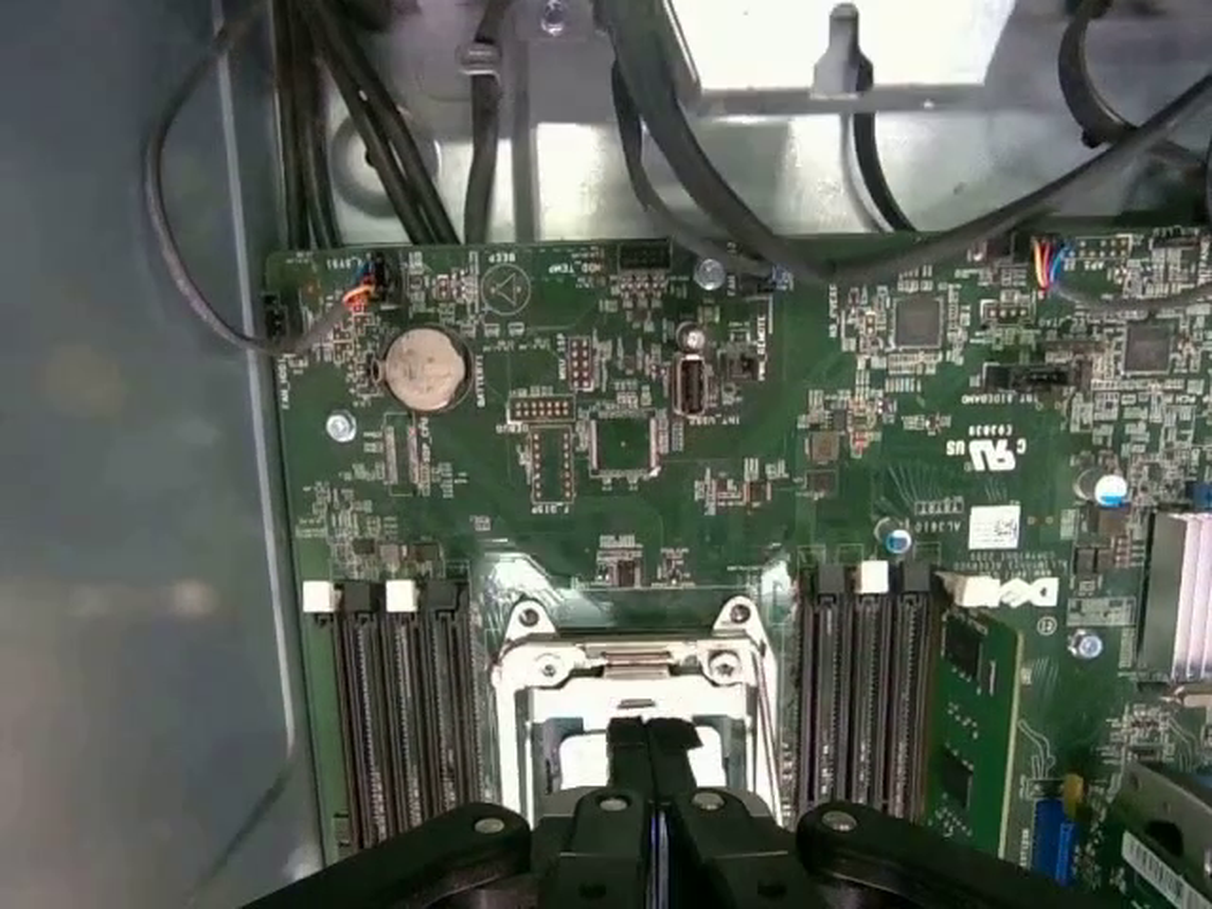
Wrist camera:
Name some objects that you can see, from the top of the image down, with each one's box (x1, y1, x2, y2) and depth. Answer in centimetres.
- black cable: [600, 0, 1212, 284]; 11.0 cm
- black cable: [305, 0, 458, 244]; 18.1 cm
- black cable: [464, 0, 511, 244]; 19.3 cm
- black cable: [1057, 0, 1204, 178]; 16.7 cm
- black cable: [273, 0, 309, 250]; 19.6 cm
- black cable: [286, 11, 341, 248]; 19.5 cm
- black cable: [309, 19, 436, 244]; 19.1 cm
- black cable: [848, 112, 917, 231]; 18.6 cm
- green motherboard: [265, 237, 1212, 905]; 19.4 cm
- black USB port: [672, 354, 706, 415]; 17.7 cm
- silver heat sink: [1140, 513, 1212, 684]; 19.0 cm
- black memory slot: [848, 595, 882, 805]; 19.9 cm
- black memory slot: [829, 595, 858, 801]; 19.9 cm
- black memory slot: [434, 608, 481, 811]; 20.0 cm
- black memory slot: [337, 615, 386, 848]; 20.7 cm
- black memory slot: [383, 615, 426, 829]; 20.3 cm
- black memory slot: [377, 615, 420, 835]; 20.2 cm

